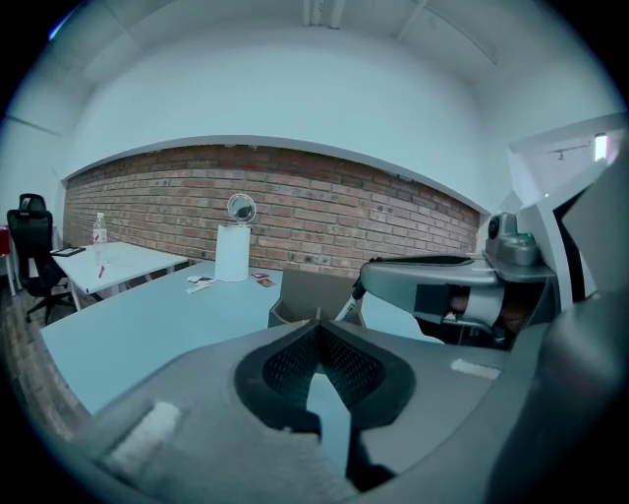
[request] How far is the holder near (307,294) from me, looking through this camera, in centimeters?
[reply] approximately 26.4cm
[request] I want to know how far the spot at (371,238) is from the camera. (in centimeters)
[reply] approximately 80.6cm
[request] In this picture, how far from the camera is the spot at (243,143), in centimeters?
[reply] approximately 62.3cm
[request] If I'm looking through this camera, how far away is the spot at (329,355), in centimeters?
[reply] approximately 9.0cm
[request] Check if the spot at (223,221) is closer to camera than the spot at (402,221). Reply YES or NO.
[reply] YES
